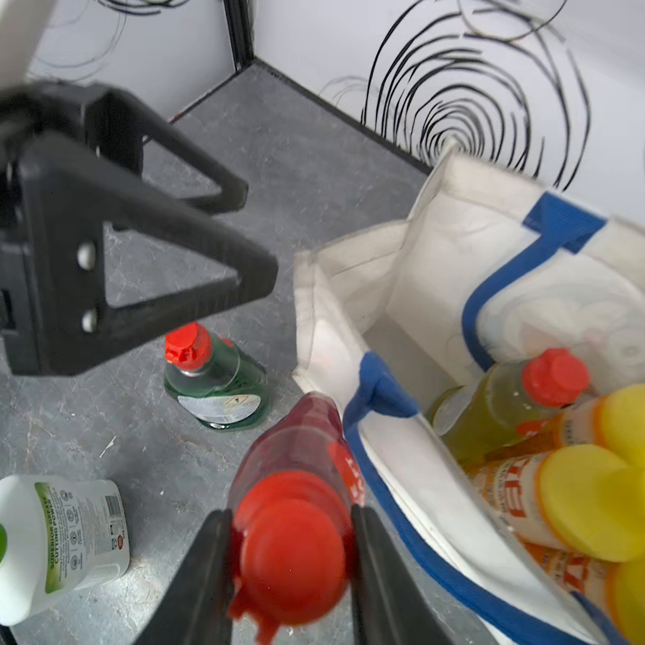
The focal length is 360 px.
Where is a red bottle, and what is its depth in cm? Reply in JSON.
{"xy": [298, 487], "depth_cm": 8.4}
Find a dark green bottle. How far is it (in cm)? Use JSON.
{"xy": [215, 381], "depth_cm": 26.7}
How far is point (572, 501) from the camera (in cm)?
18.8
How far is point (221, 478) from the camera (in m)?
0.391
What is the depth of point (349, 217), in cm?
51.3
